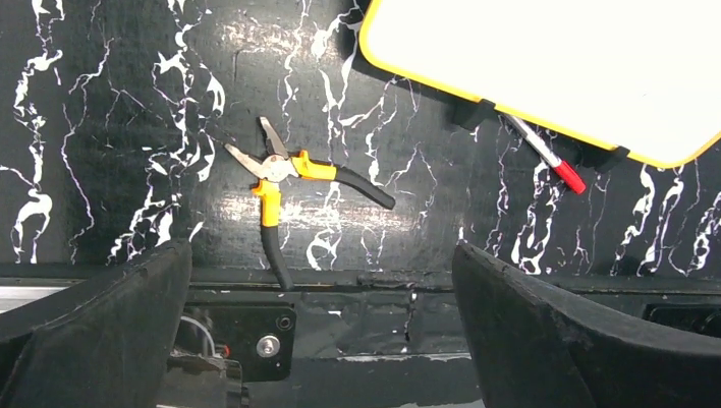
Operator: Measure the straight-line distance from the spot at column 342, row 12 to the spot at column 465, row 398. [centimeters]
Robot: 38.8 centimeters
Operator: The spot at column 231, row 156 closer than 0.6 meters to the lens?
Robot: yes
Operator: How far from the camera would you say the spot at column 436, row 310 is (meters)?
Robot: 0.430 meters
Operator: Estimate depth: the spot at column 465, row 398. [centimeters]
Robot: 46.1 centimeters
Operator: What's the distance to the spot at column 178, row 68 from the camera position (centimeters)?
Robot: 30.6 centimeters
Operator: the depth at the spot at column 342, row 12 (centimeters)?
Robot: 33.8 centimeters
